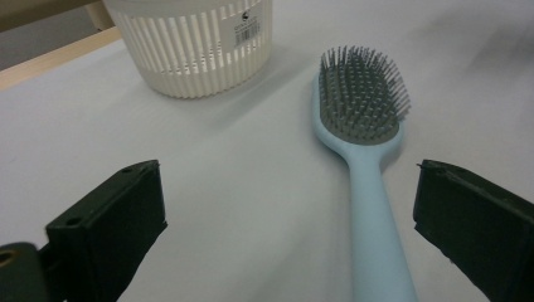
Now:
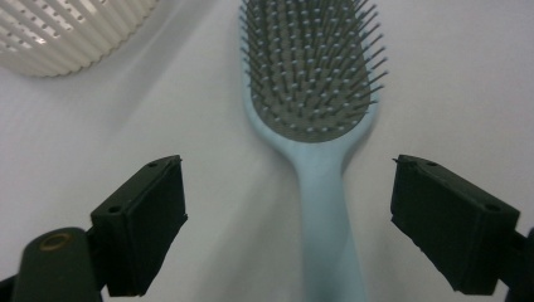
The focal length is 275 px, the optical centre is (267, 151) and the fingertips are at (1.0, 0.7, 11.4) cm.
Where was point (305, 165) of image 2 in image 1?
[354, 159]
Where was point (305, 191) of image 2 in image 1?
[354, 179]
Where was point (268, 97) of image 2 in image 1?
[333, 115]
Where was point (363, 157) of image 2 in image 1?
[394, 169]
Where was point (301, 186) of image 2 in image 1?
[351, 175]
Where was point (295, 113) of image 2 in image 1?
[349, 126]
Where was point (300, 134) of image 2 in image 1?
[352, 138]
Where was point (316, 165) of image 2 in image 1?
[363, 160]
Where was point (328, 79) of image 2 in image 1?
[372, 110]
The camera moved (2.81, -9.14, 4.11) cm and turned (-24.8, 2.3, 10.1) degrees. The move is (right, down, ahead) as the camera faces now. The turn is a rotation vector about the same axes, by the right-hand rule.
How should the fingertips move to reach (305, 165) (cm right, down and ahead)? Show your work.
Match in image 1: (354, 159)
Lens distortion: small
Corrected for the turn = (354, 159) rotated by (24.8, -2.3, -10.1) degrees = (339, 18)
Parallax in y = 18 - 165 = -147 px
Pixels from centre = 18 - 151 = -133 px
Depth = (focal length × move down - pixels from centre × move ahead) / parallax = (275 × (-9.14) - (-133) × 4.11) / (-147) = (-2513.5 - (-546.63)) / (-147) = -1966.87 / (-147) = 13.4 cm
Right of the camera = (x - centre x) × depth / focal length = (305 - 267) × 13.4 / 275 = 1.9 cm
Down from the camera = (y - centre y) × depth / focal length = (165 - 151) × 13.4 / 275 = 0.7 cm
Offset = (right, down, depth) - fingertips = (1.9, 0.7, 13.4) - (1.0, 0.7, 11.4) = (0.9, 0.0, 2.0) cm
Would the fingertips close on that exact spot? no
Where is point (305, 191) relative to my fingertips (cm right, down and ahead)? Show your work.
Match in image 1: (354, 179)
Lens distortion: small
Corrected for the turn = (354, 179) rotated by (24.8, -2.3, -10.1) degrees = (340, 41)
Parallax in y = 41 - 191 = -150 px
Pixels from centre = 41 - 151 = -110 px
Depth = (focal length × move down - pixels from centre × move ahead) / parallax = (275 × (-9.14) - (-110) × 4.11) / (-150) = (-2513.5 - (-452.1)) / (-150) = -2061.4 / (-150) = 13.7 cm
Right of the camera = (x - centre x) × depth / focal length = (305 - 267) × 13.7 / 275 = 1.9 cm
Down from the camera = (y - centre y) × depth / focal length = (191 - 151) × 13.7 / 275 = 2.0 cm
Offset = (right, down, depth) - fingertips = (1.9, 2.0, 13.7) - (1.0, 0.7, 11.4) = (0.9, 1.3, 2.3) cm
Would the fingertips close on that exact spot? no
